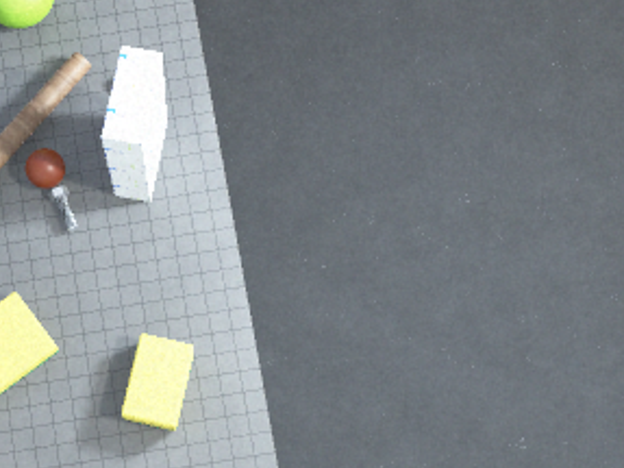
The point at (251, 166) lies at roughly 1.945 meters from the camera.
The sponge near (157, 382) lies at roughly 1.155 meters from the camera.
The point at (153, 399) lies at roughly 1.149 meters from the camera.
